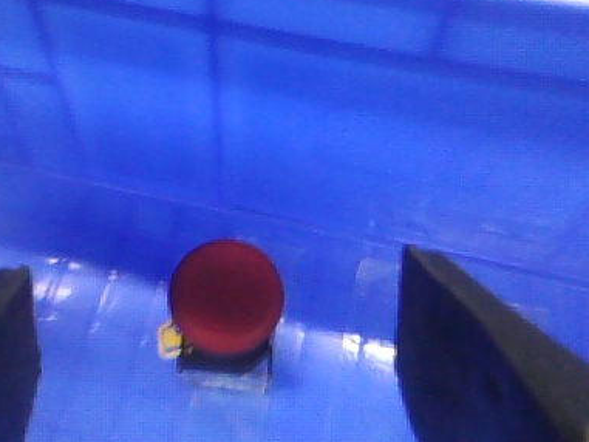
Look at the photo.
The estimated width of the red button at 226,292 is 1.4 inches.
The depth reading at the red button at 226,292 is 9.4 inches.
